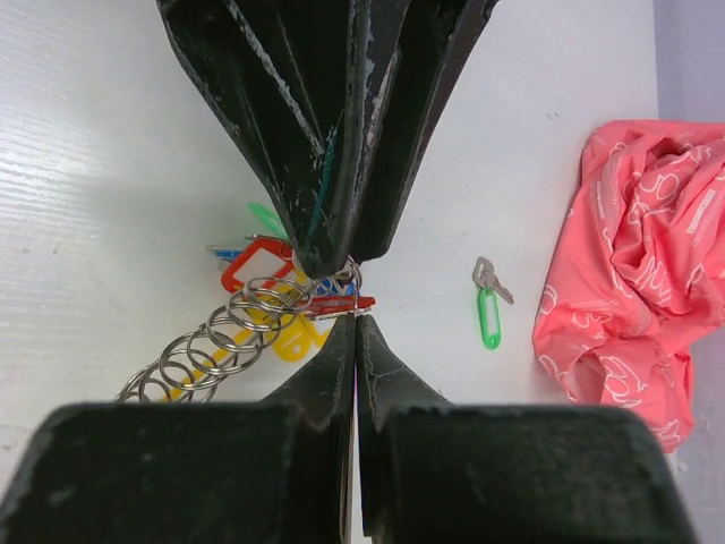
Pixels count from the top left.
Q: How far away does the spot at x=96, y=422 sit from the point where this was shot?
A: 1.3in.
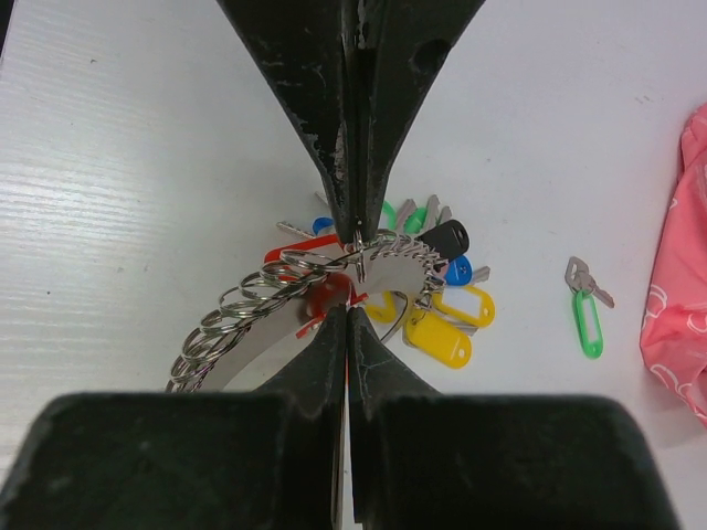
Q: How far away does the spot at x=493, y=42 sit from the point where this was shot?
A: 12.2in.
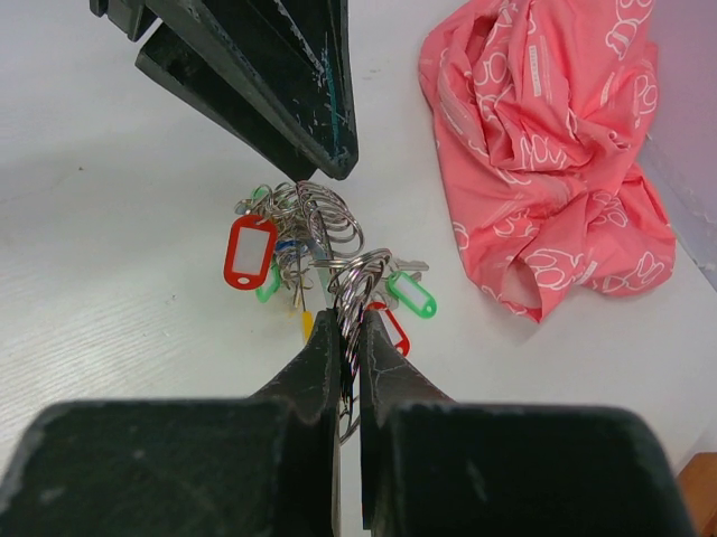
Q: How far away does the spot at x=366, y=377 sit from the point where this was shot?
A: 3.5in.
